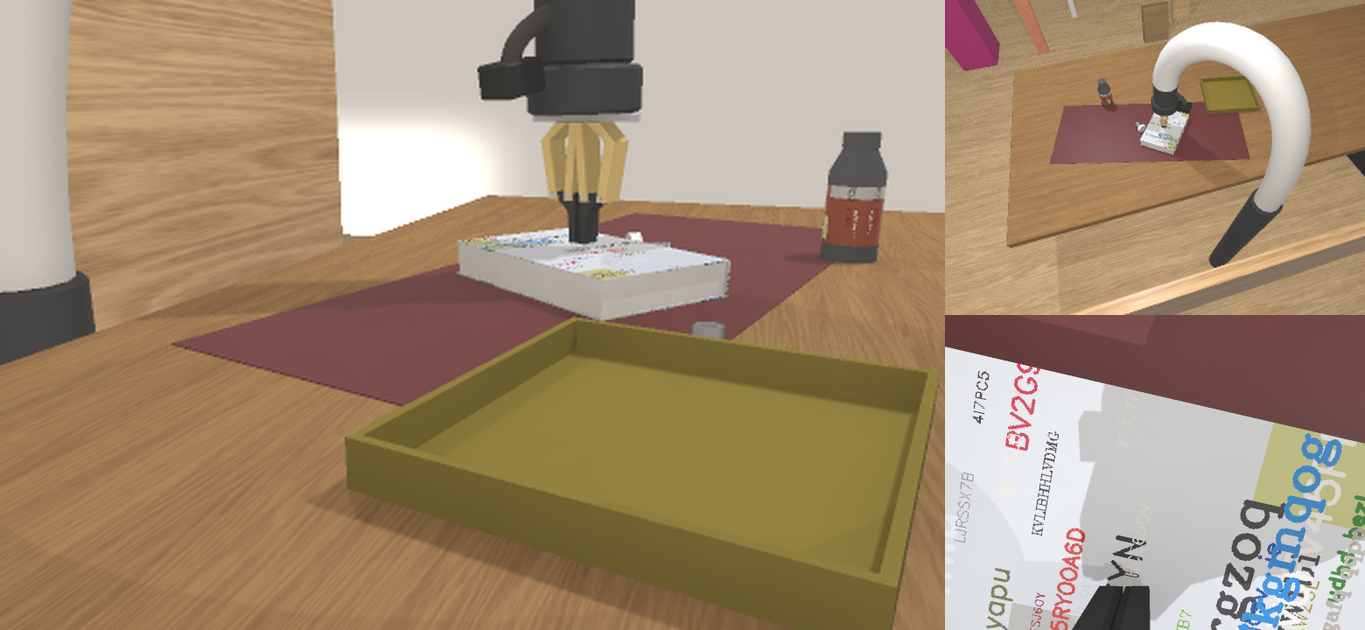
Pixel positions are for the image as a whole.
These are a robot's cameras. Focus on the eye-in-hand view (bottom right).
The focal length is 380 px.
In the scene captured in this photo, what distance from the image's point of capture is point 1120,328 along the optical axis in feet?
0.43

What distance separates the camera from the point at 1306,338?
0.13 meters

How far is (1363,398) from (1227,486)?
0.06 meters

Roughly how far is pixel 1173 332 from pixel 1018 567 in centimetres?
9.1

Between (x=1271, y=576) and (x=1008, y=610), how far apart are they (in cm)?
8.2

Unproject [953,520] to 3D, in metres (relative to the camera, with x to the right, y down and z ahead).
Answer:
(-0.060, 0.014, 0.120)

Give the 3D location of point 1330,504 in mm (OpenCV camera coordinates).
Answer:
(52, 9, 110)

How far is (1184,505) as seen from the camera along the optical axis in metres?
0.11

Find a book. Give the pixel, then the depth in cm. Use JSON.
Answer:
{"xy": [1138, 506], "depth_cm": 11.5}

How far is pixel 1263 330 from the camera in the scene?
0.13 m

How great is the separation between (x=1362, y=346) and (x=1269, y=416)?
0.04 m

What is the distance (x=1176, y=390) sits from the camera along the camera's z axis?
0.13 metres

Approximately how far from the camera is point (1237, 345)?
130 millimetres

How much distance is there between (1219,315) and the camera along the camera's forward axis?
129mm

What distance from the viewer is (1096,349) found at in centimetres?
13.4
